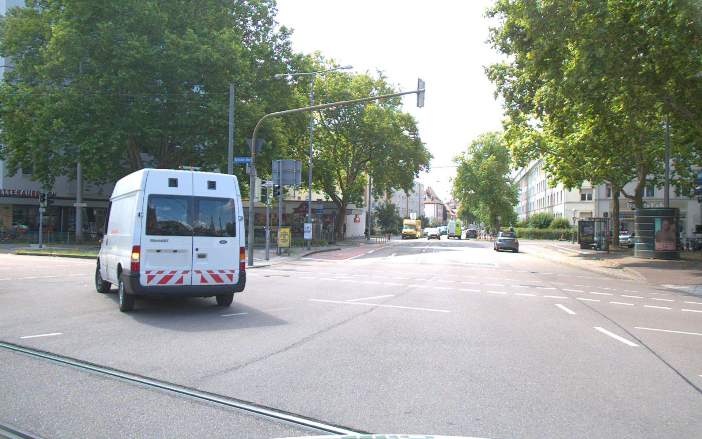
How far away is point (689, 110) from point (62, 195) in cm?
4752

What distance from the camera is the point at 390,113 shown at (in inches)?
2380

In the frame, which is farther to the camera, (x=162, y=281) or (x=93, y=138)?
(x=93, y=138)

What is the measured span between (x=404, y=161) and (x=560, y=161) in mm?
14377

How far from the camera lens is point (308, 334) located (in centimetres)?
815

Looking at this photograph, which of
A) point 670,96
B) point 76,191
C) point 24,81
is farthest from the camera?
point 76,191

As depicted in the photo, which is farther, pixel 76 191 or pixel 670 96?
pixel 76 191

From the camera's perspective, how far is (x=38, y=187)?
49880 millimetres

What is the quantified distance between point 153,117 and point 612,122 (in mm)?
31105

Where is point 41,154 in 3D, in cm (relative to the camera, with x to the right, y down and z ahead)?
(-2221, -413, 4166)

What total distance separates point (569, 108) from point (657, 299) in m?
18.1

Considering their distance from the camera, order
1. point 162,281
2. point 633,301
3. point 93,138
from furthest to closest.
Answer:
point 93,138, point 633,301, point 162,281

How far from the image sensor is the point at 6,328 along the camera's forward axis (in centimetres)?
845

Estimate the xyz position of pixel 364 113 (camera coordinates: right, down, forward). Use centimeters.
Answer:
(79, -973, 5860)

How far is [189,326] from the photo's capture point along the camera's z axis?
28.9ft

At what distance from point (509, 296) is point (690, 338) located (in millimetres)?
4872

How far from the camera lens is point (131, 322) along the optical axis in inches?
356

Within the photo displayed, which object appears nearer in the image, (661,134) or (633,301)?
(633,301)

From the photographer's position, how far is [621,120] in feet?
118

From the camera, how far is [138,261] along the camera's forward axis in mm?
9203

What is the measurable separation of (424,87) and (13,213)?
4200cm

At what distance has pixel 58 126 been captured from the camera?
114 ft

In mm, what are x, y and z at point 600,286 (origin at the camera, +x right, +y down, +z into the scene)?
(6631, 1818, 16023)
